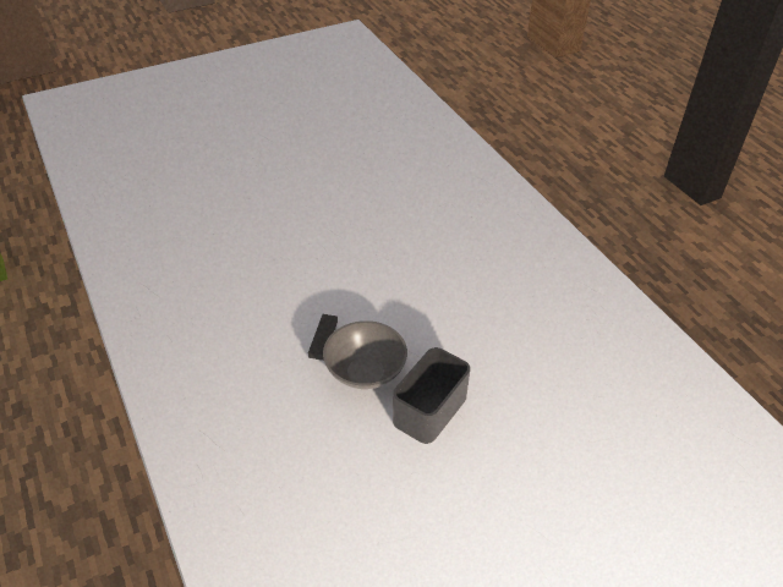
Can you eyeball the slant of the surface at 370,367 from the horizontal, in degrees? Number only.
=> 0
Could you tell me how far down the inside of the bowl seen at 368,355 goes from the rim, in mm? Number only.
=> 34
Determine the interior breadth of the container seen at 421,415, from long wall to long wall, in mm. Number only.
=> 47
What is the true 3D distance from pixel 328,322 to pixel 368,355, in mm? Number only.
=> 68
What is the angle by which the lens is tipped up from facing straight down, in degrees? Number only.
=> 44
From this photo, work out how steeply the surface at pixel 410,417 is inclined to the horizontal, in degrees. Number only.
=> 90
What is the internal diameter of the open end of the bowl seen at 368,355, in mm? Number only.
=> 89
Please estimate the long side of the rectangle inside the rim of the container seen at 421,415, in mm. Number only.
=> 80
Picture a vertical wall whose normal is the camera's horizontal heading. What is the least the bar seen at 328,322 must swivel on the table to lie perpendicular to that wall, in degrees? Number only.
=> 11
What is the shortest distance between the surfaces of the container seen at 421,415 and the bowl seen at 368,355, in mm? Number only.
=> 15
